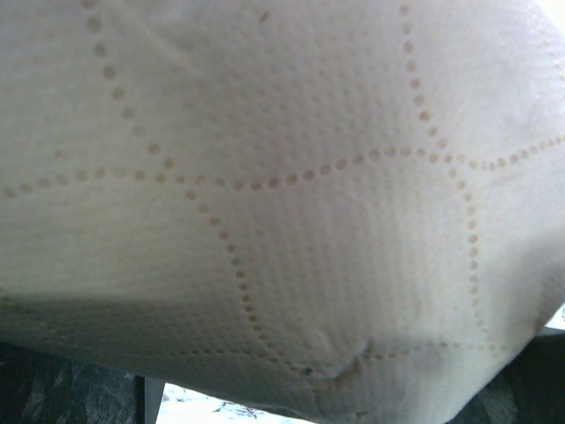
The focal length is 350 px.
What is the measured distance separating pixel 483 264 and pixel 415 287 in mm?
13

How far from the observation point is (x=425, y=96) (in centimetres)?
5.4

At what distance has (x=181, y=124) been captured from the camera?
0.052 m

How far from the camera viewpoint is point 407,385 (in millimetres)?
66

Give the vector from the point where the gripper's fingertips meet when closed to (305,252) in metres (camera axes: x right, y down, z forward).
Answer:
(0.010, -0.012, -0.093)

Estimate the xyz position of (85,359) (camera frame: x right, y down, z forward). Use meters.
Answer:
(-0.035, 0.026, 0.061)

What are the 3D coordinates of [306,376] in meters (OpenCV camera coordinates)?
(0.004, 0.031, 0.066)

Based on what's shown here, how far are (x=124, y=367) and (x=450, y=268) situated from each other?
0.063 m

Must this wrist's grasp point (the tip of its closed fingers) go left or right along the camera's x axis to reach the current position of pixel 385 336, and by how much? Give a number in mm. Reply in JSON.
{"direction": "right", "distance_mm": 25}

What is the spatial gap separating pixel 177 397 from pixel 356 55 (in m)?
0.189

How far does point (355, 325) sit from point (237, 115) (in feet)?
0.134

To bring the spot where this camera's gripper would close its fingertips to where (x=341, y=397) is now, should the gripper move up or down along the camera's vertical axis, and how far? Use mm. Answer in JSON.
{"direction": "down", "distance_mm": 18}

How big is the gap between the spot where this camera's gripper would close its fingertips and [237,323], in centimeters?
8.9

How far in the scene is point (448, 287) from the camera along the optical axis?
6.1 centimetres

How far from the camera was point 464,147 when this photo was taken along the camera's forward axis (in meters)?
0.056

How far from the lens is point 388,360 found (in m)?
0.064

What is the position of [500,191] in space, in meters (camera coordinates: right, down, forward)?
(0.036, -0.004, 0.058)

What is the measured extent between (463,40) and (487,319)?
0.160 ft

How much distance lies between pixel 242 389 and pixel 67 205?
0.047m

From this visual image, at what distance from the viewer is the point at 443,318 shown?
0.204 feet

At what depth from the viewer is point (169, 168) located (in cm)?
5.2

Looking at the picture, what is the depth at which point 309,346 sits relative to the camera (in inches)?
2.44
